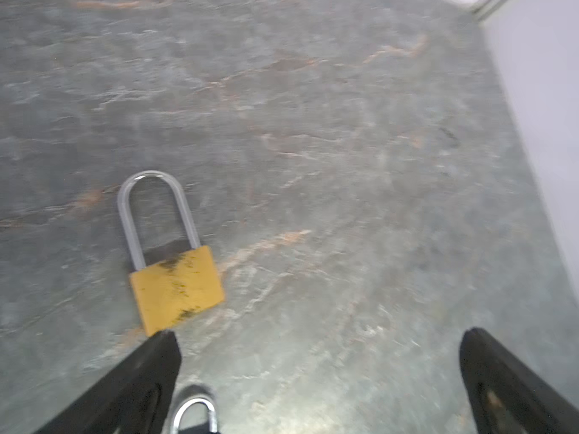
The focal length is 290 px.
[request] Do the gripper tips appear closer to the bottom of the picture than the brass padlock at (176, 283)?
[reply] yes
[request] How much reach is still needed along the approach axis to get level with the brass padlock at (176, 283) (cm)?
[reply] 10.1 cm
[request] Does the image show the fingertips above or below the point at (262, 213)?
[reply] below
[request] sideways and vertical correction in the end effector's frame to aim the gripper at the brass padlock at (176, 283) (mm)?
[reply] left: 100 mm, then down: 70 mm
